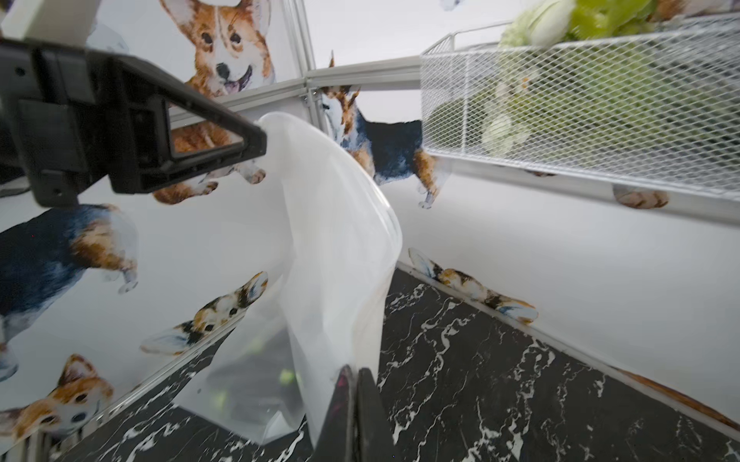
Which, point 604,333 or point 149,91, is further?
point 604,333

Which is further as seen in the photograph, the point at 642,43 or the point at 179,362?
the point at 179,362

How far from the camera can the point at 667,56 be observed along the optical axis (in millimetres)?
190

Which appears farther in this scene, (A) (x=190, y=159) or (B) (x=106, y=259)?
(B) (x=106, y=259)

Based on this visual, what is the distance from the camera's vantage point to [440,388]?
42.8cm

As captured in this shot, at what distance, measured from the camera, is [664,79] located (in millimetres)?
196

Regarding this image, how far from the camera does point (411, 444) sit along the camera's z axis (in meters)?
0.372

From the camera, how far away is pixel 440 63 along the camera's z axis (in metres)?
0.292

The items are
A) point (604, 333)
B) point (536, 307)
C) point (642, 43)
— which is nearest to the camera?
point (642, 43)

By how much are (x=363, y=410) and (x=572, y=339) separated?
0.553 m

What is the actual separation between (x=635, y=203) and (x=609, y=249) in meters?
0.068

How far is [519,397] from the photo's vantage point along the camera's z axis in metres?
0.407

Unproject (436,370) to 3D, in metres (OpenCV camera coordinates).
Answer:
(0.113, 0.226, 0.452)

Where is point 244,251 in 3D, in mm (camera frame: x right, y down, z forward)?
(-312, 46, 629)

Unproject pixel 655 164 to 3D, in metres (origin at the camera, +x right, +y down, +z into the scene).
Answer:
(0.231, -0.050, 0.221)

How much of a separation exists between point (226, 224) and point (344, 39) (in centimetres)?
44.1

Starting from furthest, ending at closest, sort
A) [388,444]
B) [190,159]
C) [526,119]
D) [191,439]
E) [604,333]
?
[604,333]
[191,439]
[526,119]
[190,159]
[388,444]

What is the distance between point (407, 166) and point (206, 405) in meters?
0.550

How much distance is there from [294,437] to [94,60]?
46.3 centimetres

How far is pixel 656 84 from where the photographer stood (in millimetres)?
199

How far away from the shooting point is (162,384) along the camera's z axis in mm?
480

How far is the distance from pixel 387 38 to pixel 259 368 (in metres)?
0.586

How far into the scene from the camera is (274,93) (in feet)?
1.828
